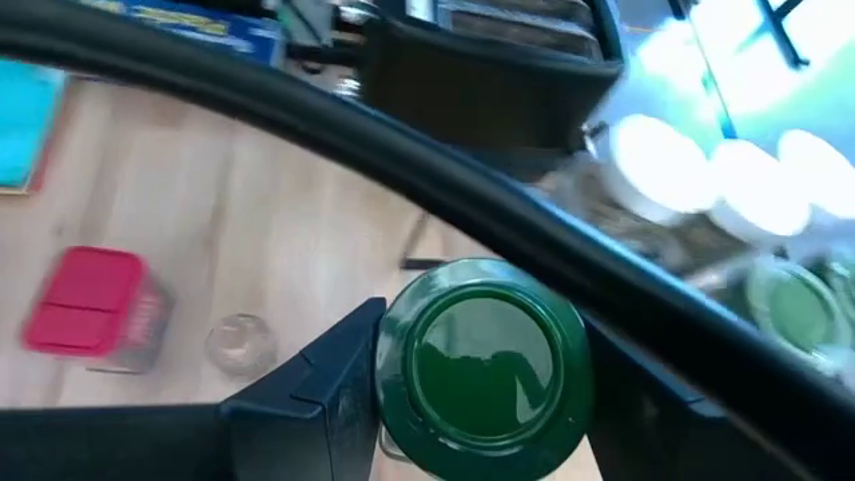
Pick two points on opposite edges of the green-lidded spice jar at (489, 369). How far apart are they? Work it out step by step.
Real span ~ 4.2 cm
Edges: (376, 369), (591, 369)
Span in pixels = 591 - 376 = 215 px
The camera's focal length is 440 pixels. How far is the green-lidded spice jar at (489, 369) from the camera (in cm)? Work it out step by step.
Distance = focal length * real span / span in pixels = 440 * 4.2 / 215 = 8.6 cm
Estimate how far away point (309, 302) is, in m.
0.372
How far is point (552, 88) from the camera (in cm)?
35.8
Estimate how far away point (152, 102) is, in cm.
41.5
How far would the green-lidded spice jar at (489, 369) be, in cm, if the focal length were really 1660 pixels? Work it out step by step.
Distance = focal length * real span / span in pixels = 1660 * 4.2 / 215 = 32.4 cm
